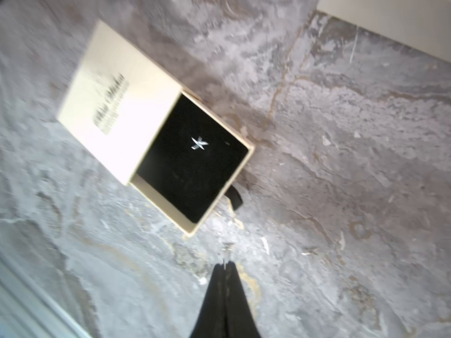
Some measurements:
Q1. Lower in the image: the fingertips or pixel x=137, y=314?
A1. Pixel x=137, y=314

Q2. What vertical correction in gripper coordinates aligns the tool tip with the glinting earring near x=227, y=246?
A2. Down 1.6 inches

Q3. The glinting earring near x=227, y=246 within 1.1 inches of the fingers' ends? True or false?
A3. False

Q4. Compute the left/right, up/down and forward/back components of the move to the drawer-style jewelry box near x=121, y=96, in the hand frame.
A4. Left 2.9 inches, up 2.7 inches and forward 3.0 inches

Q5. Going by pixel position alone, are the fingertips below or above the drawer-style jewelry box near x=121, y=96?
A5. Below

